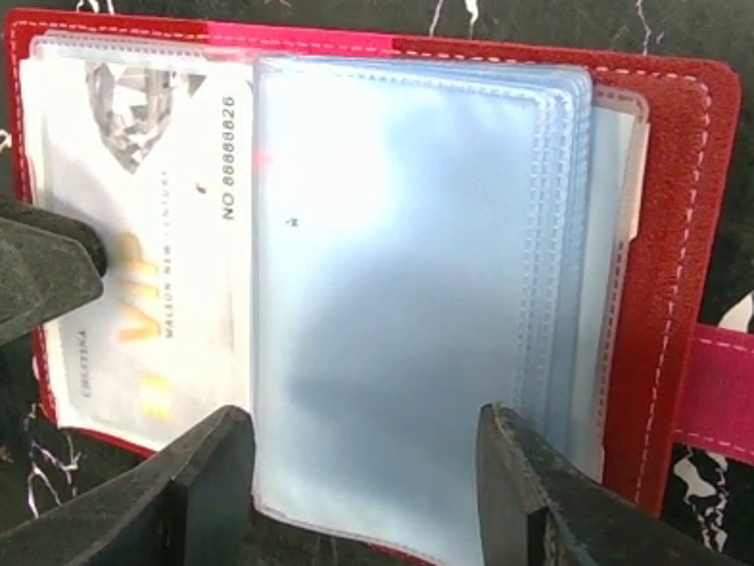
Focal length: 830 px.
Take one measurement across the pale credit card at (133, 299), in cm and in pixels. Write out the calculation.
Physical span: about 9.1 cm
Edge pixels: (132, 443), (137, 52)
Span in pixels = sqrt((137 - 132)^2 + (443 - 52)^2) = 391 px
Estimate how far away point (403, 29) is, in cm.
14.6
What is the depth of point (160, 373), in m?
0.189
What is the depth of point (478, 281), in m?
0.140
